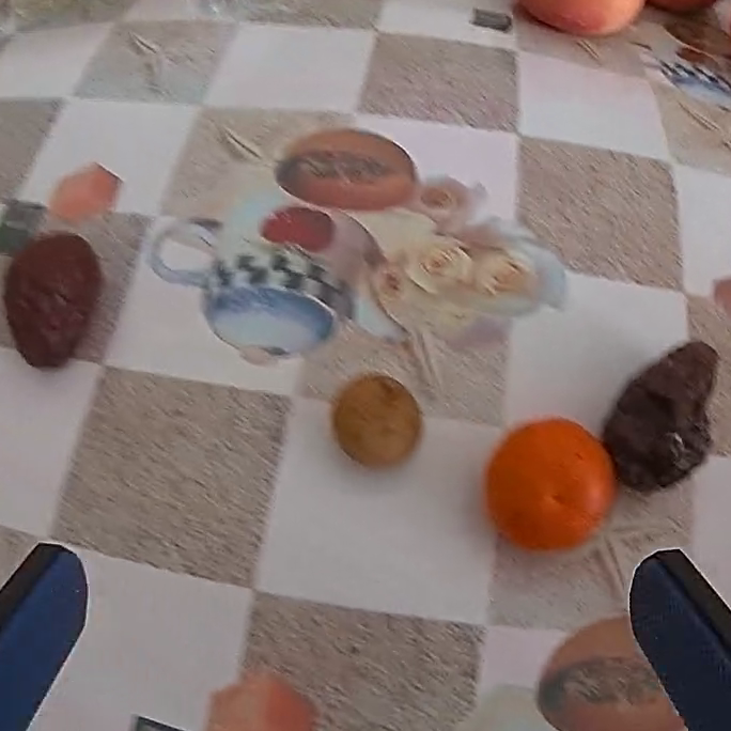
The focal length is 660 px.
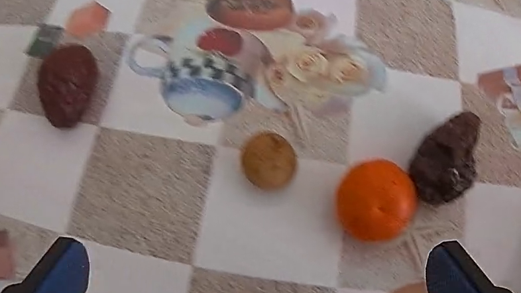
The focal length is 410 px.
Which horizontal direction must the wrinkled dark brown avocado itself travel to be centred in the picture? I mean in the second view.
Left

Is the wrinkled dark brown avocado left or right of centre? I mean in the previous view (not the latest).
Right

